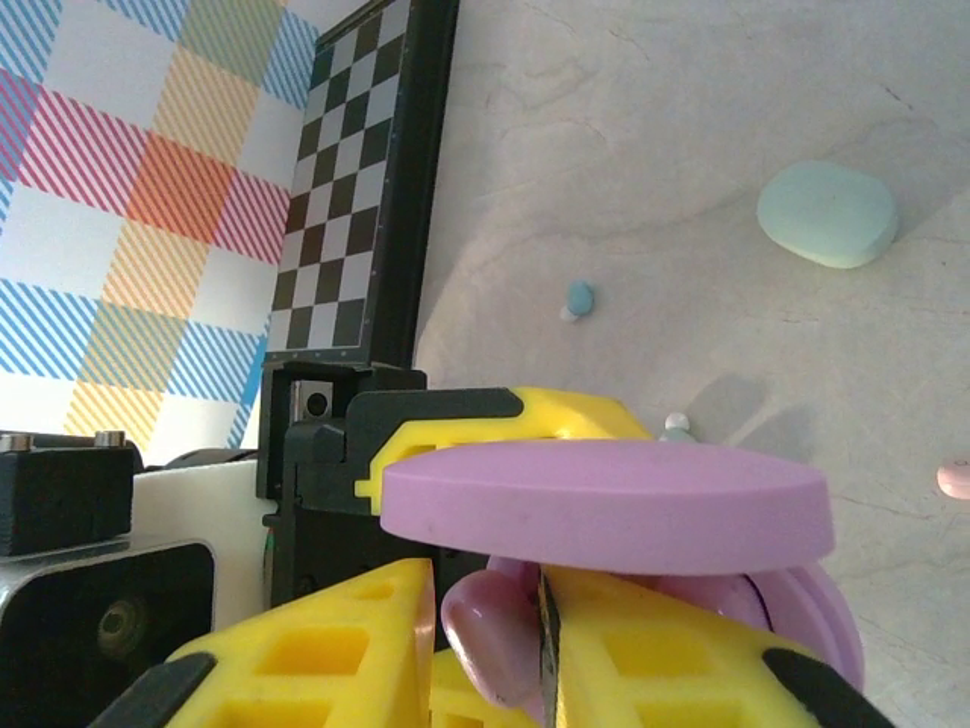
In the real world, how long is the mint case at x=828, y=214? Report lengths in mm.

61 mm

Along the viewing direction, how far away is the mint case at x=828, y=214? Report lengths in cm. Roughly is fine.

27 cm

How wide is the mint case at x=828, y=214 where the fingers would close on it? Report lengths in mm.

43 mm

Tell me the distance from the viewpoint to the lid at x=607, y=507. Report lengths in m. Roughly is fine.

0.06 m

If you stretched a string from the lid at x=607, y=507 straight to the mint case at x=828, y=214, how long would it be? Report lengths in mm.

266 mm

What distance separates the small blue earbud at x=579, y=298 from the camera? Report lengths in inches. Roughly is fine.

15 in

